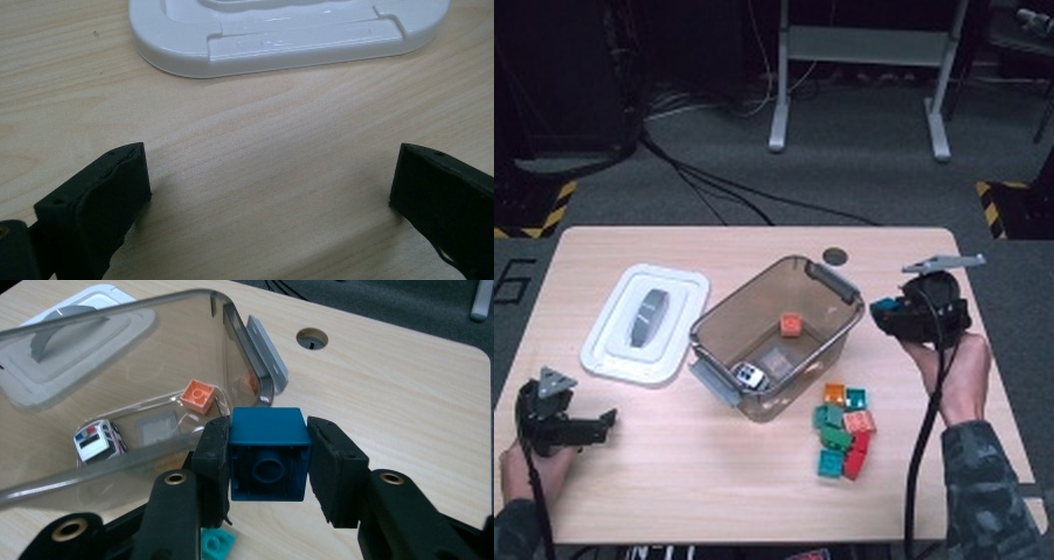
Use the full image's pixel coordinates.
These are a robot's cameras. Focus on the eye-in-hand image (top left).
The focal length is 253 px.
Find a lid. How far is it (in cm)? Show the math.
Pixel: (280, 35)
Edges: (135, 38), (431, 38)
Size in the image = 431 - 135 = 296 px
Real size ≈ 14.6 cm
Distance from the camera = focal length × real size / size in the image = 253 × 14.6 / 296 = 12.5 cm
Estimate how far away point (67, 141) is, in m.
0.109
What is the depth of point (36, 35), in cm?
13.7
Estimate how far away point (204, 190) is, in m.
0.098
